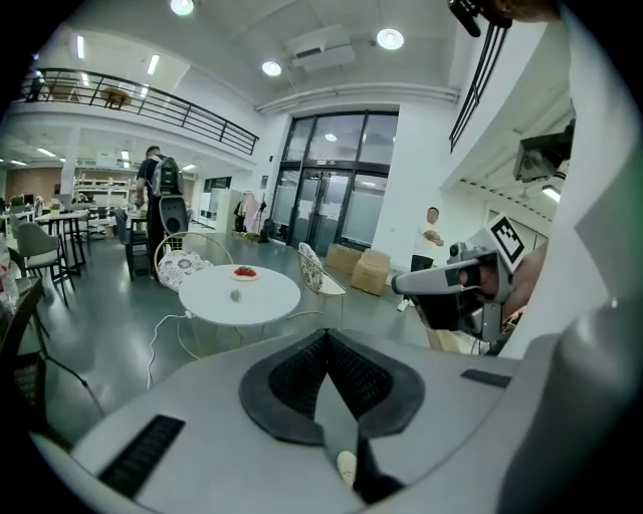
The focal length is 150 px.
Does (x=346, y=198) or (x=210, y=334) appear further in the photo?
(x=346, y=198)

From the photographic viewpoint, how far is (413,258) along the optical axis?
7.766 feet

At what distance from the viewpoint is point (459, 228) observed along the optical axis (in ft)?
8.400

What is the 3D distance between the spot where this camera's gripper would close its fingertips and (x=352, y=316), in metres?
1.837

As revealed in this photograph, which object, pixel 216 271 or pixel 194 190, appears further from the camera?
pixel 194 190

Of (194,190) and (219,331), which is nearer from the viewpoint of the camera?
(219,331)

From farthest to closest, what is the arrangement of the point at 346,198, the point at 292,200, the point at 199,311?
the point at 292,200 → the point at 346,198 → the point at 199,311

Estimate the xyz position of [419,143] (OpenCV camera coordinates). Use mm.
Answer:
(2196, -2591, 2660)

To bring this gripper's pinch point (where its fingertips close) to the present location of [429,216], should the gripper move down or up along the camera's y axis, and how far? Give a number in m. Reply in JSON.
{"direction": "up", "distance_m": 0.712}

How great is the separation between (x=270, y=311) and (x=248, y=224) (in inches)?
181.60

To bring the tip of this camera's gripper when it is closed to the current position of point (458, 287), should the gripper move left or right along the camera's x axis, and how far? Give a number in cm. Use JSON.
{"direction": "right", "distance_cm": 14.2}

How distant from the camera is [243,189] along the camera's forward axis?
4789 millimetres

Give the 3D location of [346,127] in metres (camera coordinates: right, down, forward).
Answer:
(0.650, -3.692, 3.592)

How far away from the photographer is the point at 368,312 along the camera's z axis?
1936mm

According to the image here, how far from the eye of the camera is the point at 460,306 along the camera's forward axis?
0.152 meters

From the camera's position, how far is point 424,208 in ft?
9.318

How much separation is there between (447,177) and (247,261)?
4147 millimetres

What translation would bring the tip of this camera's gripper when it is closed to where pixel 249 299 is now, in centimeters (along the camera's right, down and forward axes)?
(-27.8, 10.8, 40.3)

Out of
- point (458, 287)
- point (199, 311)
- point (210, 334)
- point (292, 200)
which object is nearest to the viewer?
point (458, 287)

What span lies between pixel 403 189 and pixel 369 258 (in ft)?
5.864

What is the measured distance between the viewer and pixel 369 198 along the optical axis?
3.650 metres

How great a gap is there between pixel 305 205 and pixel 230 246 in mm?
2381

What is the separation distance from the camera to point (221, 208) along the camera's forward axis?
179.87 inches

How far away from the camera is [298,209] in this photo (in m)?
4.456

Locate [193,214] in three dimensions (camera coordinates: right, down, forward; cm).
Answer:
(-531.2, -169.8, 497.9)

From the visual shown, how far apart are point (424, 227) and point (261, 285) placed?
2601 millimetres

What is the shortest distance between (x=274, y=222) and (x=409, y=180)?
3999mm
